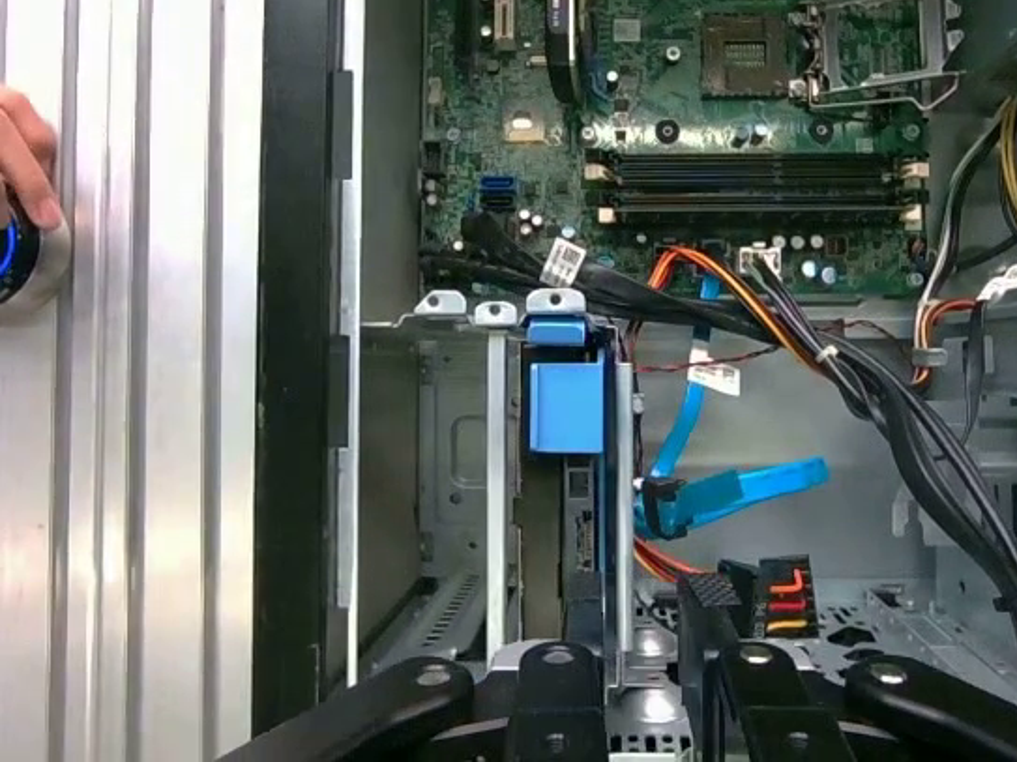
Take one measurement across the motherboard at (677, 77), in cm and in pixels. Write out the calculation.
Physical size ≈ 24.1 cm
Opposite edges: (426, 73), (931, 82)
Size in pixels = √((931 − 426)² + (82 − 73)²) = 505 px
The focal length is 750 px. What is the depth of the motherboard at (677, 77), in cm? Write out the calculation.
Depth = focal length × physical size ÷ size in pixels = 750 × 24.1 ÷ 505 = 35.8 cm
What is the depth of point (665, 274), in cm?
32.4
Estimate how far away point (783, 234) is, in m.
0.352
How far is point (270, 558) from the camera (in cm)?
20.1
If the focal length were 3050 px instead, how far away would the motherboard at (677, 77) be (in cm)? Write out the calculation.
Depth = focal length × physical size ÷ size in pixels = 3050 × 24.1 ÷ 505 = 145.6 cm
